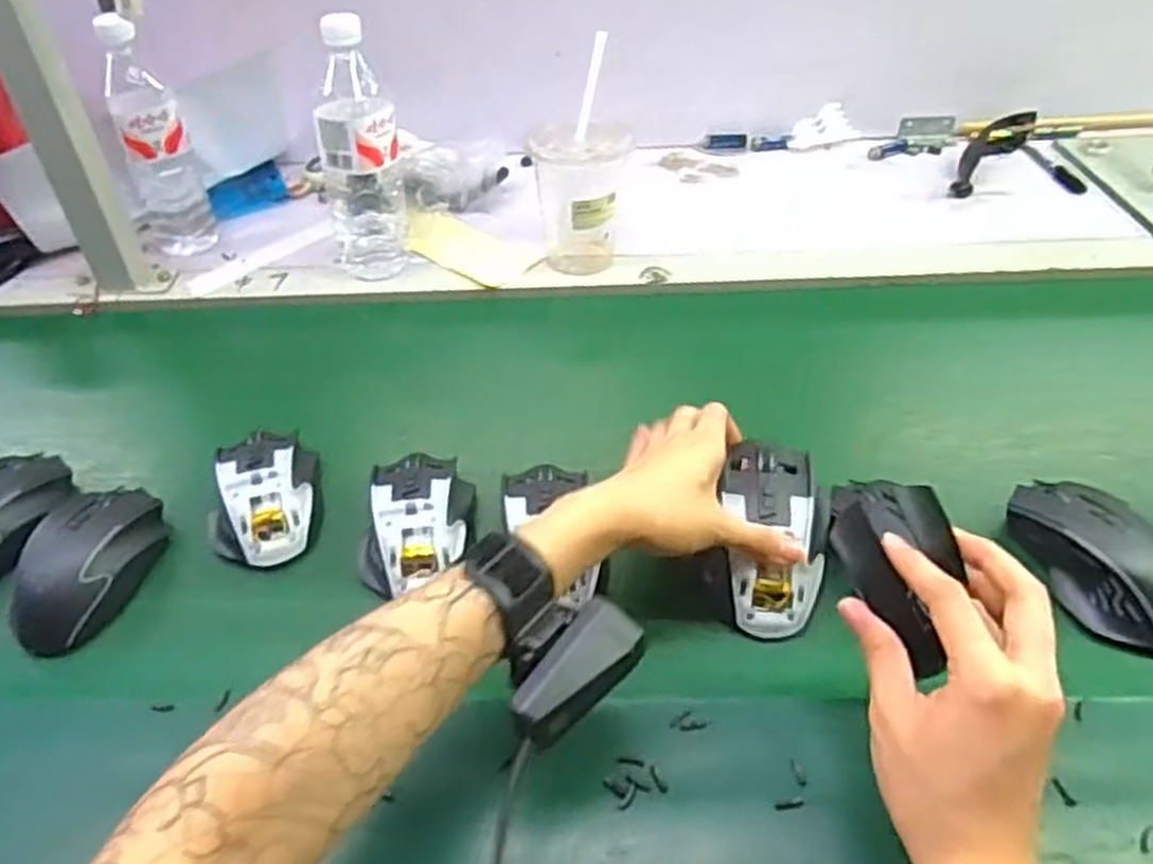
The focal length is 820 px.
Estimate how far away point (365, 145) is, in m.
0.703
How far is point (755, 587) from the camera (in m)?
0.469
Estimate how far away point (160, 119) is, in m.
0.753
